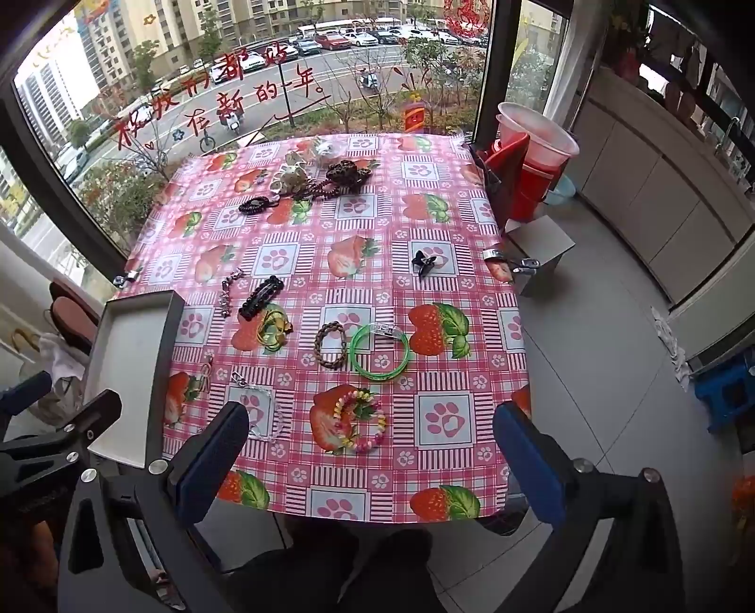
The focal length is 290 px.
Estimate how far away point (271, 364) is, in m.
0.381
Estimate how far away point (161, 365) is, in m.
0.358
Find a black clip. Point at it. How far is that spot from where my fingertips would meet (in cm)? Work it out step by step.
Where the fingertips would meet: pixel (372, 401), depth ≈ 12.9 cm
Black clip: pixel (271, 286), depth ≈ 43.3 cm
Forward = object depth − fingertip depth = 43.3 − 12.9 = 30.4 cm
Right of the fingertips ≈ -15.4 cm
Down from the fingertips ≈ -9.2 cm
Total distance = √(forward² + right² + down²) = √(30.4² + (-15.4)² + (-9.2)²) = 35.3 cm
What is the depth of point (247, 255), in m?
0.471
